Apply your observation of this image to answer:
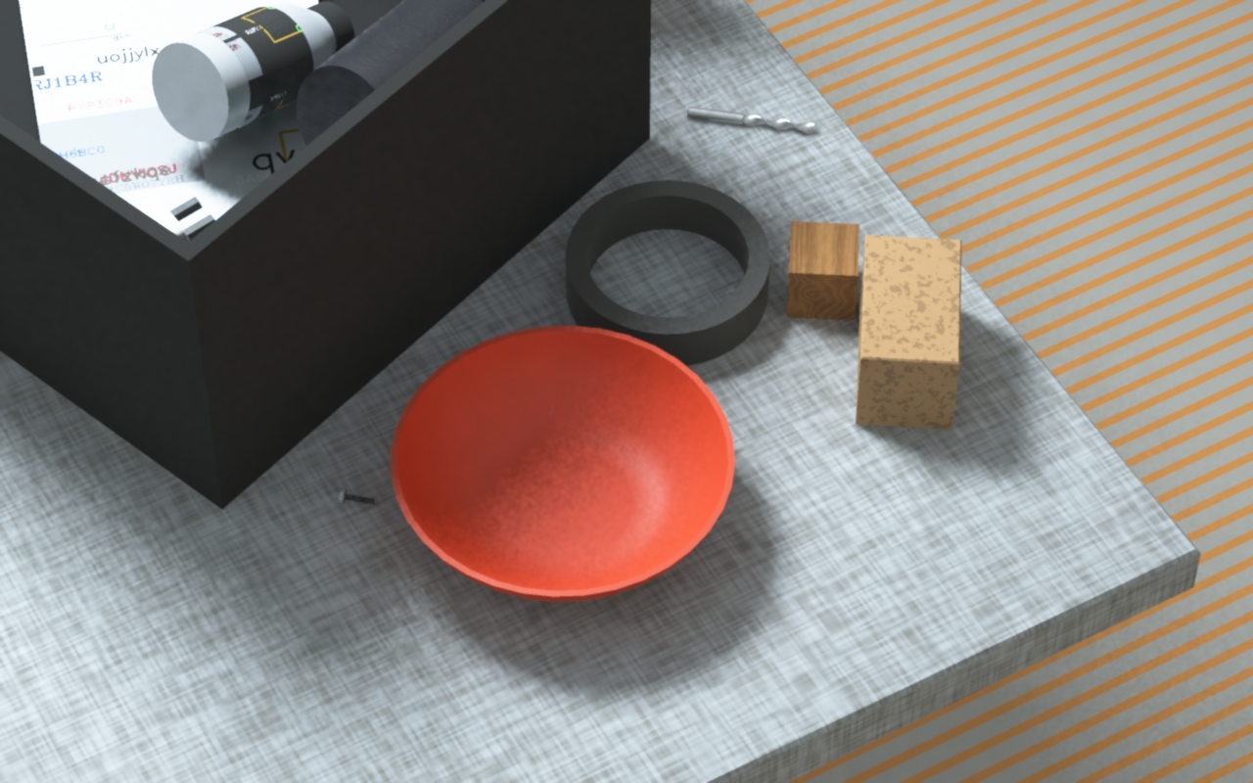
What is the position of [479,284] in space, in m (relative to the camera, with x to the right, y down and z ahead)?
(-0.070, -0.051, 1.754)

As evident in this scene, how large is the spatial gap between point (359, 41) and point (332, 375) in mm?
158

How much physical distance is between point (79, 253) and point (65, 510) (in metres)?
0.132

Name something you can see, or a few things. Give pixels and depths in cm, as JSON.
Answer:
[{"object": "bowl", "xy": [562, 463], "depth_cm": 168.3}]

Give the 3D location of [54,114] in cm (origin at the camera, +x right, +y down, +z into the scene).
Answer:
(-27.6, -13.4, 179.1)

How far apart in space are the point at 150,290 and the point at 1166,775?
972mm

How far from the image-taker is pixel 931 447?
1694 mm

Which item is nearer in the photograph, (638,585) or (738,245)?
(638,585)

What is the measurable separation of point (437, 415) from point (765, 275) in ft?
0.565

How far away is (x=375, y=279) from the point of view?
65.84 inches

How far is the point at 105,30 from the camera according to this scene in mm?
1826

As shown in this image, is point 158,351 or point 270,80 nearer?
point 158,351

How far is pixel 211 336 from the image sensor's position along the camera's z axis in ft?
5.202

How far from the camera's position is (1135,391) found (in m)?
2.533

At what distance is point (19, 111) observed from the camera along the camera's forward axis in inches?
71.77

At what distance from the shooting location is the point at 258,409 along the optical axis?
1.650 metres

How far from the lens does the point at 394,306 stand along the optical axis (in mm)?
1700
